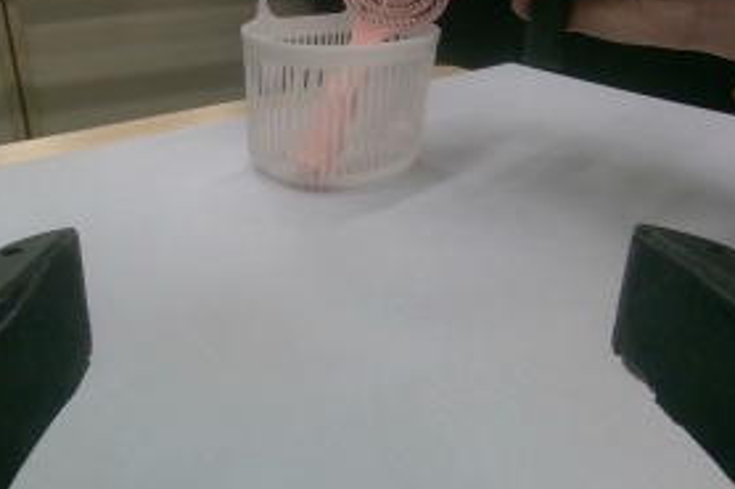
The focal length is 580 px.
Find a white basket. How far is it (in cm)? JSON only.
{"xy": [334, 93], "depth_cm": 33.6}
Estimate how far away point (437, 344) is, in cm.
24.6
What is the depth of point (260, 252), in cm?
30.7
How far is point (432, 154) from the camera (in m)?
0.432
